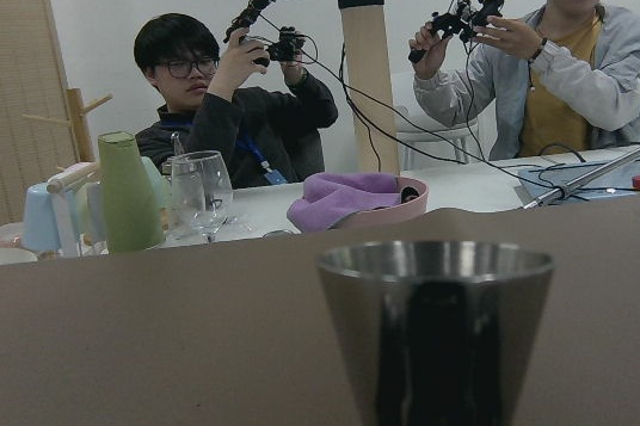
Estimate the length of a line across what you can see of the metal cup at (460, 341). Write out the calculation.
Physical size ~ 8.4 cm
Endpoints: (339, 341), (531, 341)
Size in pixels = 531 - 339 = 192 px
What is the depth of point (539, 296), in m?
0.246
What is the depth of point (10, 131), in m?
1.820
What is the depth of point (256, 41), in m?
1.238
